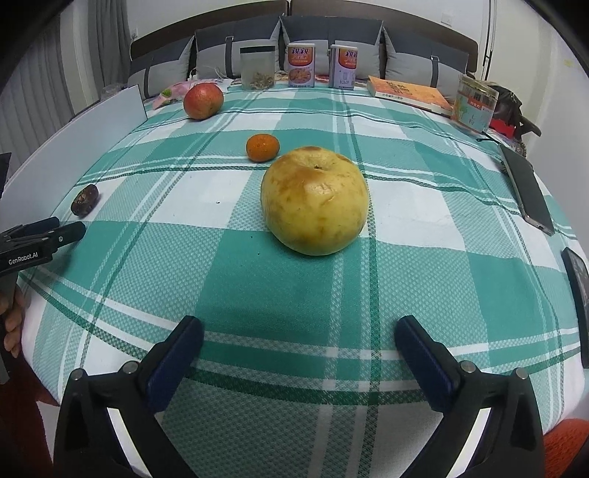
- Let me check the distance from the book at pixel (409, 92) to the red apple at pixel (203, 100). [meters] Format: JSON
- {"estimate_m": 0.456}
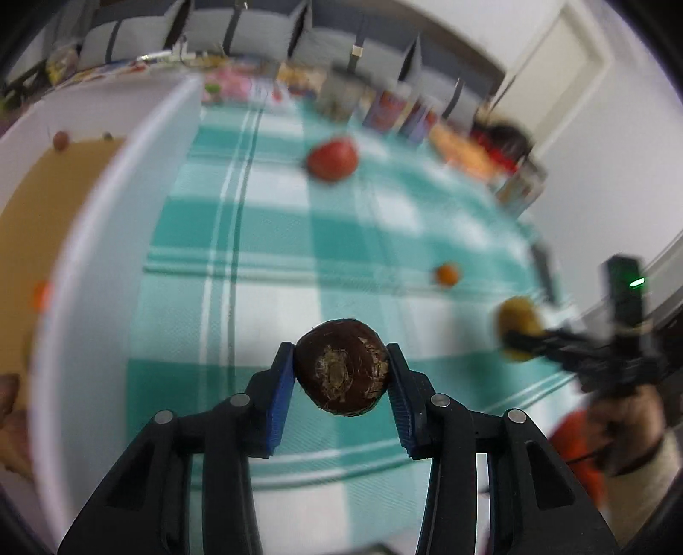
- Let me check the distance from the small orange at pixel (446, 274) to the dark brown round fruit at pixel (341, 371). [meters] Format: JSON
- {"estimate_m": 0.256}
